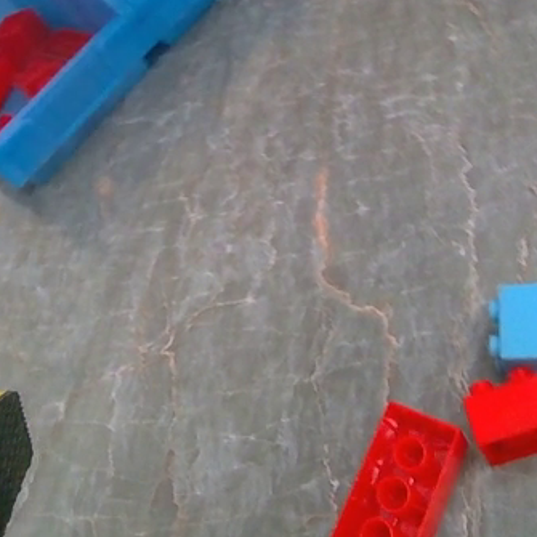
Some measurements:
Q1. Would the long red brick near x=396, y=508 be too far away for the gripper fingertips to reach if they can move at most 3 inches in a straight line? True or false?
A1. True.

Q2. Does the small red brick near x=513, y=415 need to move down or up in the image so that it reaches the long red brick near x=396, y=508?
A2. Down.

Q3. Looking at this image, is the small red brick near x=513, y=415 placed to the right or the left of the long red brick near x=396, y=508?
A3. Right.

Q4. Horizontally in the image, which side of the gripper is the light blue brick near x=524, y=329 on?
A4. Right.

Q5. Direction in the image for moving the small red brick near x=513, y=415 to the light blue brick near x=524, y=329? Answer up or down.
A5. Up.

